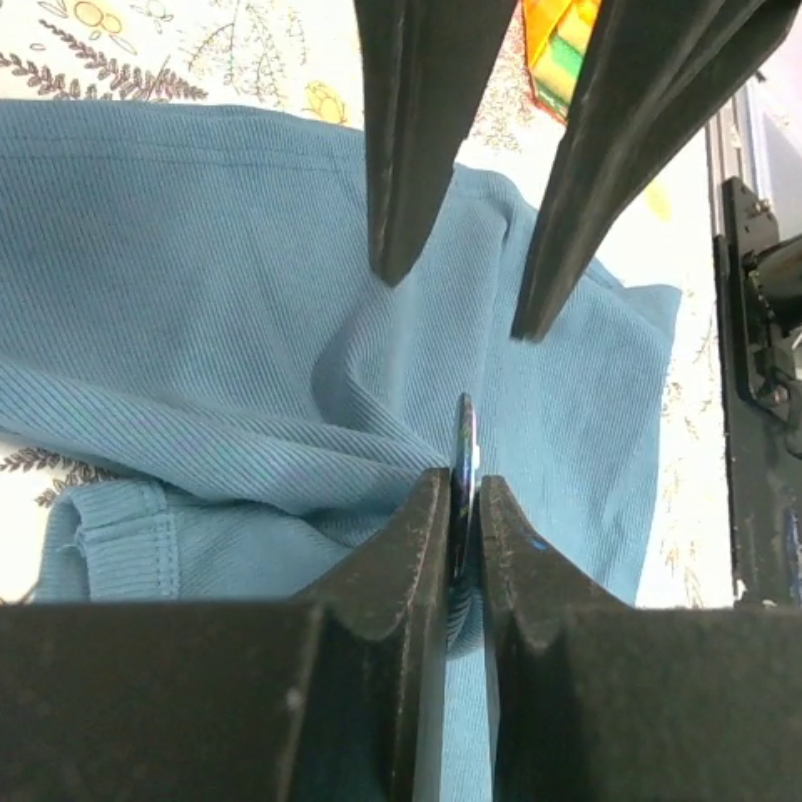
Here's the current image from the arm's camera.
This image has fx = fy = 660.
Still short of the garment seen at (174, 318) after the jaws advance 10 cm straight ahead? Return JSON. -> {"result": false}
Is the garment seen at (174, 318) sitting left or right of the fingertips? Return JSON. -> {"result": "left"}
